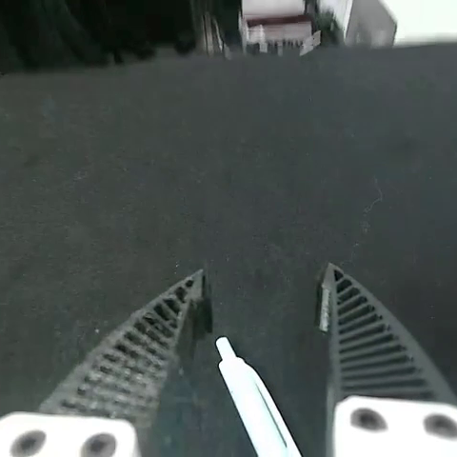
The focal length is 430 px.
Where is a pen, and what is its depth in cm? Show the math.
Position in the image: (248, 390)
Edges: (236, 408), (269, 393)
Size in the image = √((269 − 236)² + (408 − 393)²) = 36 px
True size ≈ 1.5 cm
Distance = focal length × true size / size in the image = 430 × 1.5 / 36 = 17.9 cm
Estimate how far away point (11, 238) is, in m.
0.238
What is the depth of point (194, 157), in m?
0.272
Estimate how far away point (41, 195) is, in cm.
25.6
